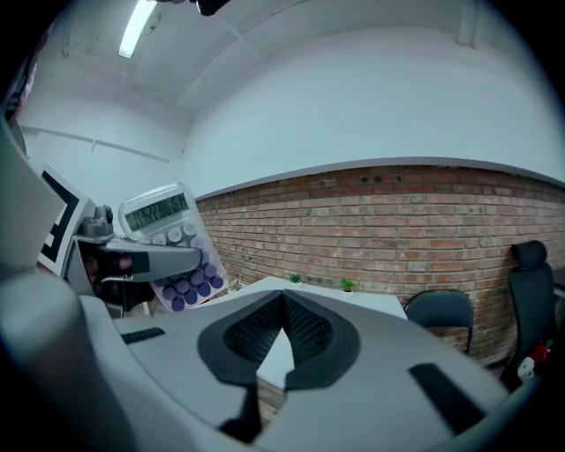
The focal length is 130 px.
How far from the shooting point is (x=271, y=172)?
0.789 m

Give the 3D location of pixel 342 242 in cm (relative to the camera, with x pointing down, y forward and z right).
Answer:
(10.3, 68.9, 32.3)

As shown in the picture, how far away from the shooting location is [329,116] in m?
0.607

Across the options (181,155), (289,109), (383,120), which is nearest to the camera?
(383,120)

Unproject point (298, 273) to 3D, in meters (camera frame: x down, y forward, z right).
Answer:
(0.313, 0.805, 0.099)

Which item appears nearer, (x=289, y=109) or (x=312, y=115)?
(x=312, y=115)

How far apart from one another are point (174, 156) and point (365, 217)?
102.68 inches

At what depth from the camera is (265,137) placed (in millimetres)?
831

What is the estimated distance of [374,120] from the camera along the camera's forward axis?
487mm

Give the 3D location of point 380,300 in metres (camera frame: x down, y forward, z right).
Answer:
(0.371, 0.504, 0.466)

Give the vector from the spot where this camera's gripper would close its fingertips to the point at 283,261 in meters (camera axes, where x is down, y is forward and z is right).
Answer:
(0.201, 0.758, 0.012)

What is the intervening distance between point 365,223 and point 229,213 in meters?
1.077

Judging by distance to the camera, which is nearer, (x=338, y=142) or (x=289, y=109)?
(x=338, y=142)

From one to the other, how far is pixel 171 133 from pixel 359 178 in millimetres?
2706

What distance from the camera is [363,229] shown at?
638 mm

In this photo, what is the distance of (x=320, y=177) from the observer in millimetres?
772

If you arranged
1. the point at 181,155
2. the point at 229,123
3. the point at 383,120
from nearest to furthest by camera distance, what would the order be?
the point at 383,120 < the point at 229,123 < the point at 181,155

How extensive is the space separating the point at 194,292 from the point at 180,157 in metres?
2.520

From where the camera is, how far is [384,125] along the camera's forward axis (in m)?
0.466

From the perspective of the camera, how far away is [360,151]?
533 millimetres

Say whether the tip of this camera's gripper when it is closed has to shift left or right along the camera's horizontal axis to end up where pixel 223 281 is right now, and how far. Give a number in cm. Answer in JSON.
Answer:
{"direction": "left", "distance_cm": 6.9}

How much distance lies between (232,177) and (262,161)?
30.7 centimetres

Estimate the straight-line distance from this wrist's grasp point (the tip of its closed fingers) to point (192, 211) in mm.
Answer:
122

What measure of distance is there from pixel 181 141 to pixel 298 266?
2.592 metres

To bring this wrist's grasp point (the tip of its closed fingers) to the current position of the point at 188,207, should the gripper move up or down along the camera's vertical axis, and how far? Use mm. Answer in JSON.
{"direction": "up", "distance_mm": 72}

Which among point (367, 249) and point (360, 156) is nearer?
point (360, 156)

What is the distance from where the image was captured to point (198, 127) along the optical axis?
5.093 feet
